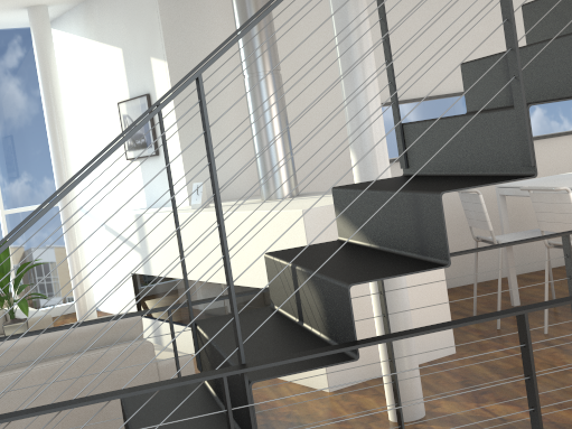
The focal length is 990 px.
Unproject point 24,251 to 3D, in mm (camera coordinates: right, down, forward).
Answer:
(-2152, 301, 8347)

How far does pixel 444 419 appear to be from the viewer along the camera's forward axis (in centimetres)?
386

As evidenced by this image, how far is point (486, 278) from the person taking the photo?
685 cm

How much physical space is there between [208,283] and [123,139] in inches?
140

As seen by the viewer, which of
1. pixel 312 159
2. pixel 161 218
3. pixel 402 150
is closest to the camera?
pixel 402 150

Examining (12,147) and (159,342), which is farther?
(12,147)

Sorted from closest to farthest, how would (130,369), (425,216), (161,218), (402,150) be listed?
(425,216), (402,150), (130,369), (161,218)

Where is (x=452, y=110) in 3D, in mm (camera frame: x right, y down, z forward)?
(1162, -725, 6841)

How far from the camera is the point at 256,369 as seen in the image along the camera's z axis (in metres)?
2.08

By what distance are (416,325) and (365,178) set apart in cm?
121

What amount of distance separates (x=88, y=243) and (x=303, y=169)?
2.52m

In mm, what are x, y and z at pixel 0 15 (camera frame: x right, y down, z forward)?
(-2134, -1496, 7547)

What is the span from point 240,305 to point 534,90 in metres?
2.80

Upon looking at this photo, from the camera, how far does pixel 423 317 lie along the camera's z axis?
4.81m

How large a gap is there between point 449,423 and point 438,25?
360 cm

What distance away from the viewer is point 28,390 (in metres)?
3.85

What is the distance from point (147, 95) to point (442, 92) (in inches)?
78.5

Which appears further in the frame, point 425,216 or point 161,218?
point 161,218

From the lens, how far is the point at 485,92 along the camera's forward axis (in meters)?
3.04

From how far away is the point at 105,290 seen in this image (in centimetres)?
811

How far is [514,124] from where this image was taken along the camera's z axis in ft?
7.66

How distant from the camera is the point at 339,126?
657cm

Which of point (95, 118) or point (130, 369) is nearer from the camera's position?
point (130, 369)
